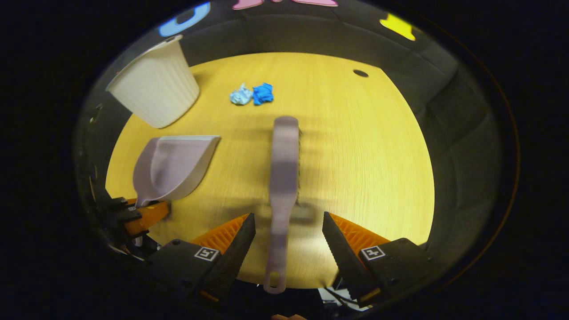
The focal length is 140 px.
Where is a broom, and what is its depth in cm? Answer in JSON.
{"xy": [283, 178], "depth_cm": 16.7}
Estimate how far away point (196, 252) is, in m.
0.060
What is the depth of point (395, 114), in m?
0.252
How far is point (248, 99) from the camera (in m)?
0.258
